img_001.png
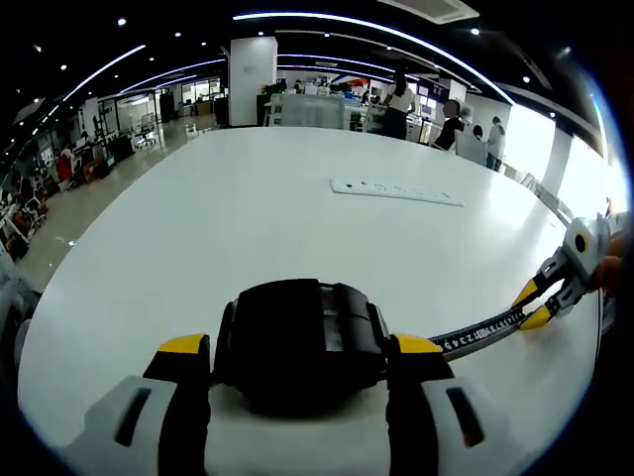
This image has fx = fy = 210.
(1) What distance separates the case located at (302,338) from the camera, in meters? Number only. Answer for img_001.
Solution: 0.06
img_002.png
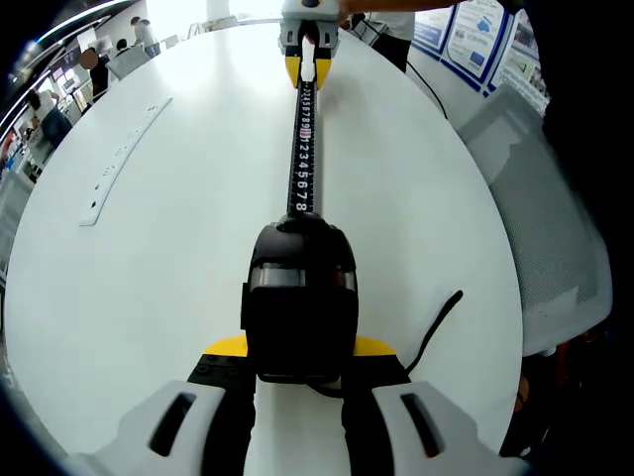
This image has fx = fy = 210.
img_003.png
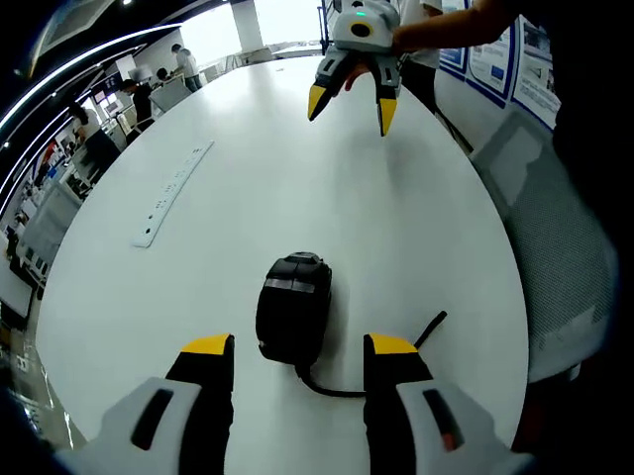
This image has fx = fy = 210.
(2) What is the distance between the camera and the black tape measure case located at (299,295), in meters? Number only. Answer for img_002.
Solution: 0.07
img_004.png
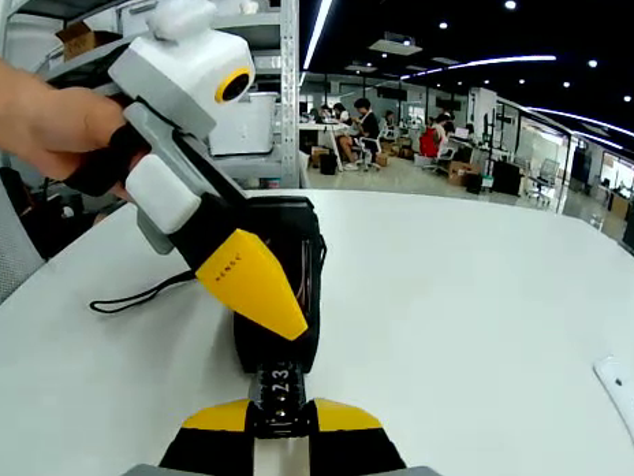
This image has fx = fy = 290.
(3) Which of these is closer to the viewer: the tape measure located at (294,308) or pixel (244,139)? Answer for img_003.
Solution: tape measure located at (294,308)
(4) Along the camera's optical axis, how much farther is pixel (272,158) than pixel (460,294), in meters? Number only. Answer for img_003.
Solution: 0.16
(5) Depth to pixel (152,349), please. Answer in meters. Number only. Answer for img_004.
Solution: 0.15
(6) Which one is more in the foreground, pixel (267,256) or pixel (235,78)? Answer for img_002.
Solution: pixel (267,256)
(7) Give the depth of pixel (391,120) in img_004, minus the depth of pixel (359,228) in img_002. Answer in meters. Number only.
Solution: 5.20
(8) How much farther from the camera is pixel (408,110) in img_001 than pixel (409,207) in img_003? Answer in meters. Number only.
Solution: 2.04
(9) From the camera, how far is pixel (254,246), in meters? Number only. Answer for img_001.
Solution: 0.22
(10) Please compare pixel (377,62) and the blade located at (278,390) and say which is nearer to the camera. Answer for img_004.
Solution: blade located at (278,390)
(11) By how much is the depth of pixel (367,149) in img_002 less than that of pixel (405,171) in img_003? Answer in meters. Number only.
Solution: 0.07
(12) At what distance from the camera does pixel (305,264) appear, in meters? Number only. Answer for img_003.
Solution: 0.15
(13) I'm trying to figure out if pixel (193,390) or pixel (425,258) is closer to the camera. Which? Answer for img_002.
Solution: pixel (193,390)
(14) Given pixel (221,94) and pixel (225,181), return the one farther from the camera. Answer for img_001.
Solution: pixel (221,94)
